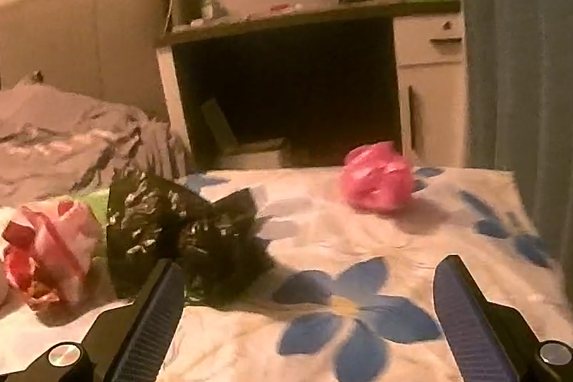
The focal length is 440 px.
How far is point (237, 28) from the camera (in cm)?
126.8
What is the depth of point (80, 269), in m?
0.266
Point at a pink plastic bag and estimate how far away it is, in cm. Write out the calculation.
Pixel: (374, 175)
Edges: (340, 177), (412, 177)
Apparent span = 412 - 340 = 72 px
Physical span: about 5.8 cm
Distance = focal length * physical span / apparent span = 440 * 5.8 / 72 = 35.4 cm
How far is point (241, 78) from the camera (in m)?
1.589
